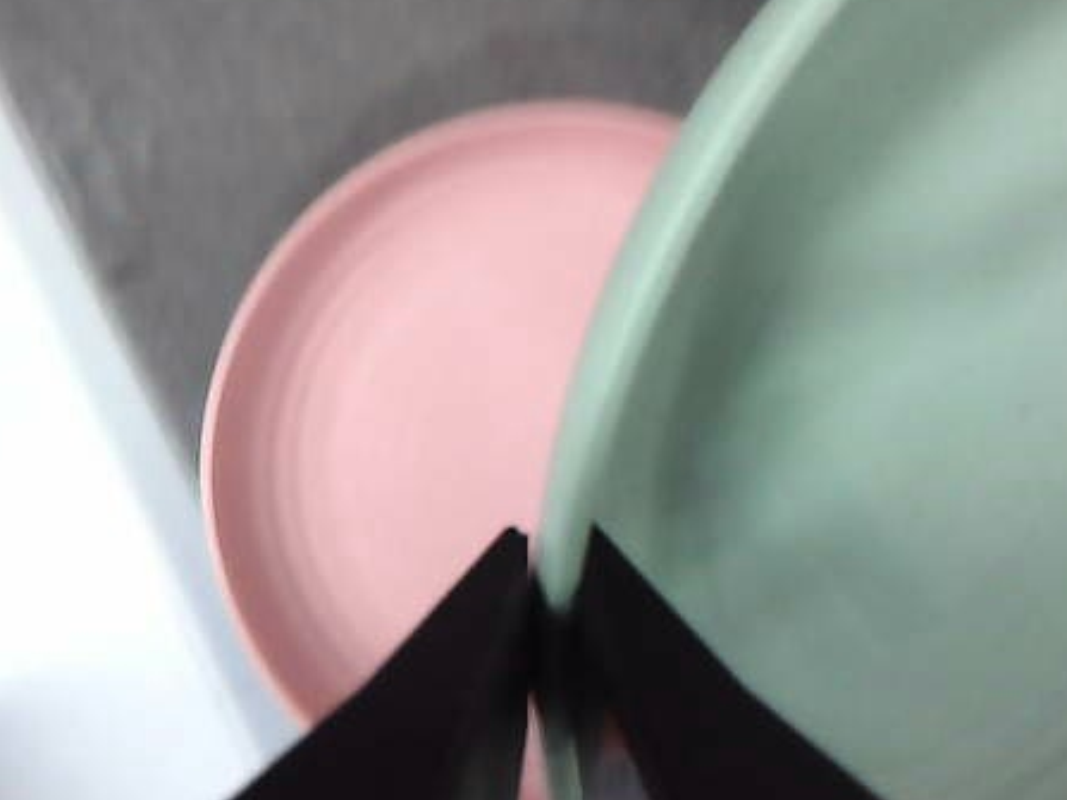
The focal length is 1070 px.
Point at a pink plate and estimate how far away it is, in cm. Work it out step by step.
Position in the image: (397, 357)
Edges: (288, 700), (494, 107)
Size in pixels = √((494 - 288)² + (700 - 107)²) = 628 px
Physical size ≈ 17.2 cm
Depth = focal length × physical size / size in pixels = 1070 × 17.2 / 628 = 29.3 cm
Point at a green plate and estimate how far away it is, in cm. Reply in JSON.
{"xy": [927, 414], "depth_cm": 14.6}
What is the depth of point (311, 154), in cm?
34.0
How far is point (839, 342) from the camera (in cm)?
13.5
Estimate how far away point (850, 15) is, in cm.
10.9
